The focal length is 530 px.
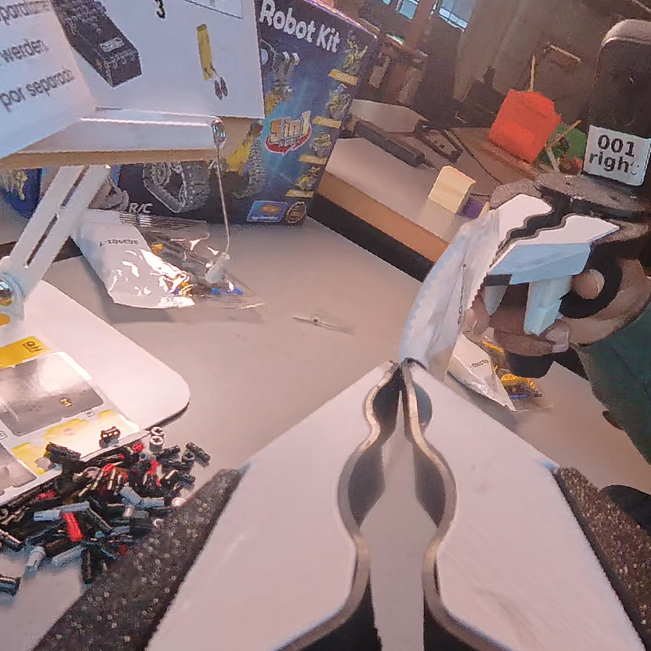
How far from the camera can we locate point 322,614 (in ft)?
0.215

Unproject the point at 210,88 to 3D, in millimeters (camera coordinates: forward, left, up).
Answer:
(316, 54, 116)

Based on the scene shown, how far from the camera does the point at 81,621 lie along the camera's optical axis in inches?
2.73

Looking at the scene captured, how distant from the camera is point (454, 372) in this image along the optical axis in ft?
1.746

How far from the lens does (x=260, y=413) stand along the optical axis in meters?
0.388

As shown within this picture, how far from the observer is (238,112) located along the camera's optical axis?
0.340 m

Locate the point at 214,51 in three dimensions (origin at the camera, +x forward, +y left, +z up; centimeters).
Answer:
(31.8, 5.2, 13.5)

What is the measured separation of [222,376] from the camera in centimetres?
41.2

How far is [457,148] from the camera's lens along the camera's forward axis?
1298 mm

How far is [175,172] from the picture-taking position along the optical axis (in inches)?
22.02

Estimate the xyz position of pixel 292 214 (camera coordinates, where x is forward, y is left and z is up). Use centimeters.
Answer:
(70.4, 3.3, 12.6)

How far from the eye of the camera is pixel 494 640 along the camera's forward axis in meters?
0.059
